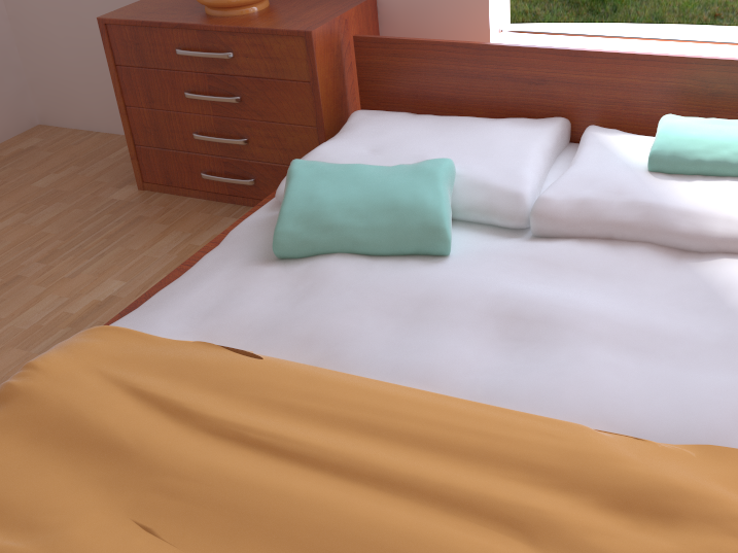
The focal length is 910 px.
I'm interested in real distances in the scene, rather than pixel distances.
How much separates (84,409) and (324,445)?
0.45 metres

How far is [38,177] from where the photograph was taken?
3.48m

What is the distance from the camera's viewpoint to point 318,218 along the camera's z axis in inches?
81.6

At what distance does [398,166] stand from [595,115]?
0.67 m

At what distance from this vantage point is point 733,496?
51.3 inches

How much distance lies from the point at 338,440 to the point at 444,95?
4.81 feet

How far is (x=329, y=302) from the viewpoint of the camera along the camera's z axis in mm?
1924

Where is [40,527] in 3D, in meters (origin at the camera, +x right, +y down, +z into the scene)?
(-0.50, 0.38, 1.44)

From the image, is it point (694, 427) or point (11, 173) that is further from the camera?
point (11, 173)

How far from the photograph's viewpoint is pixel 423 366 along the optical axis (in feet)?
5.54

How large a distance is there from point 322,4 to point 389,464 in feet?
6.07

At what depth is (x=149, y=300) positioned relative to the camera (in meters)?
2.05

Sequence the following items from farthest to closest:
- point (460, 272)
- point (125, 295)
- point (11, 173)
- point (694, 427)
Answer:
point (11, 173) → point (125, 295) → point (460, 272) → point (694, 427)

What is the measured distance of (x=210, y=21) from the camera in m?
2.82

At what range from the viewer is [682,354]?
168 cm

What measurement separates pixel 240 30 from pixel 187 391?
1424 millimetres

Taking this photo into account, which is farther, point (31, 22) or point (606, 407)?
point (31, 22)

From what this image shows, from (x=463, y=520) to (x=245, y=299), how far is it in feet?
2.64

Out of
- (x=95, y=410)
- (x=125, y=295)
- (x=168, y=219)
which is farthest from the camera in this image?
(x=168, y=219)

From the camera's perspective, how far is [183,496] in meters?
1.45

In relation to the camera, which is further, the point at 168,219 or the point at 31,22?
the point at 31,22

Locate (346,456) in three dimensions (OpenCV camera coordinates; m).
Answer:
(-0.04, 0.29, 1.47)

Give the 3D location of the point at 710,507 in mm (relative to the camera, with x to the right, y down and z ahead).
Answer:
(484, 326, 1284)
